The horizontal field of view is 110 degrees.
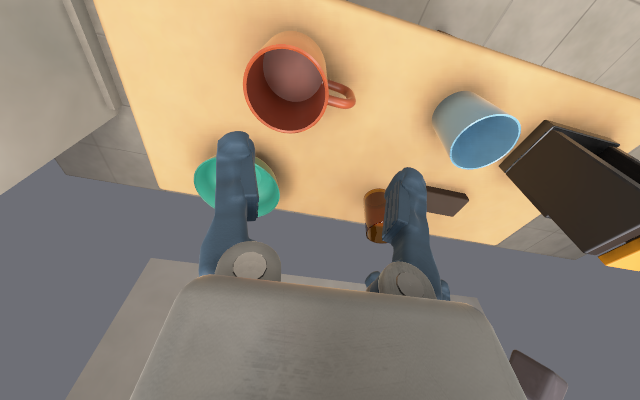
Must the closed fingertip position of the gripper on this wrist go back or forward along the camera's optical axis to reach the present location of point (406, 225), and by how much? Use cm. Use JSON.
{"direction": "back", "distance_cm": 2.7}

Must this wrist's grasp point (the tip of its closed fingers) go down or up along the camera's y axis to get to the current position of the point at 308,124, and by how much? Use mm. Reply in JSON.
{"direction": "up", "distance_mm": 69}

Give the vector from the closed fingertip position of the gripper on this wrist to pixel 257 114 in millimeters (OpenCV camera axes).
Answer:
(-72, -77, 128)

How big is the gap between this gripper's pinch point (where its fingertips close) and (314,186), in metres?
0.317

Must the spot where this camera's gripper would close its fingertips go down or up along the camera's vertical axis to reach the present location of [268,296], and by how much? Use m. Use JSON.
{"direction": "down", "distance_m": 0.037}

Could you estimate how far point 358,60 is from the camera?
0.286 meters

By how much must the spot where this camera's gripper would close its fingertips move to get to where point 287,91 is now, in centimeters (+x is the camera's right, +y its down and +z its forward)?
(-4.7, -13.0, 18.6)

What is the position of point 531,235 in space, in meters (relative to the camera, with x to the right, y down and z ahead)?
(1.760, 0.295, 1.878)

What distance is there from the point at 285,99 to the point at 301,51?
0.114 m

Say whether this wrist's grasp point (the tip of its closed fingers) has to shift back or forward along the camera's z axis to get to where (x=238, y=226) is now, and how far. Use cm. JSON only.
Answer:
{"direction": "back", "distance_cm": 4.7}

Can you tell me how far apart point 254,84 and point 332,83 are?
3.75 inches

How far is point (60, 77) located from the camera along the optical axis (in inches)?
33.57

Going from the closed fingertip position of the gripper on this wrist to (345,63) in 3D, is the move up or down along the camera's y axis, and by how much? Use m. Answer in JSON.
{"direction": "up", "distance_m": 0.156}

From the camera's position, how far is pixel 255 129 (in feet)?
1.162

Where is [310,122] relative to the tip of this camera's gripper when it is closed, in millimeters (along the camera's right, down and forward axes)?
(-14, -71, 139)

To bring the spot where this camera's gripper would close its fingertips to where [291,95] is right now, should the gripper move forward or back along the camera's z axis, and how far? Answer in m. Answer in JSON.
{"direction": "forward", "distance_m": 0.189}

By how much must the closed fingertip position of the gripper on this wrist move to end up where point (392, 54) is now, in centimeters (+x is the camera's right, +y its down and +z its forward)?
(8.7, -16.3, 15.9)

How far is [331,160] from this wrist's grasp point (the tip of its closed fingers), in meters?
0.278

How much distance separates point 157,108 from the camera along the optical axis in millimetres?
332

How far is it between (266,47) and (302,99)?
113mm
